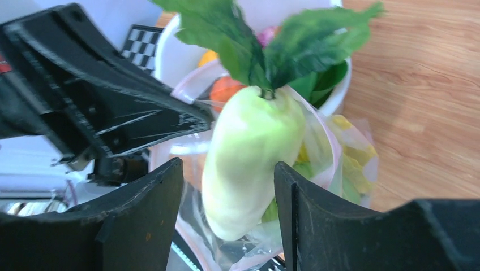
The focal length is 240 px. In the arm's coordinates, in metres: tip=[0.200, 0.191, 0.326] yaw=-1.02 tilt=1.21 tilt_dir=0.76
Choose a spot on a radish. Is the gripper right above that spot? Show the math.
Radish: pixel (249, 152)
Going straight down, the gripper lands at: (231, 164)
Offset right in the image ≈ 0.012 m
Offset up in the image ≈ 0.007 m
Image right, in the arm's axes = (cos(yaw), sin(yaw)) = (cos(-1.02), sin(-1.02)) = (0.523, -0.852)
Image up, in the arm's axes = (-sin(yaw), cos(yaw)) = (0.852, 0.523)
Move = offset right · image right + offset up · image up = 0.012 · (0.523, -0.852) + 0.007 · (0.852, 0.523) = (0.012, -0.007) m
Target = tip + move = (0.200, 0.191) + (0.012, -0.007) = (0.212, 0.184) m
Distance to move = √(0.012² + (-0.007)²) = 0.014 m
Lined up (within 0.02 m)? 0.014 < 0.02, so yes
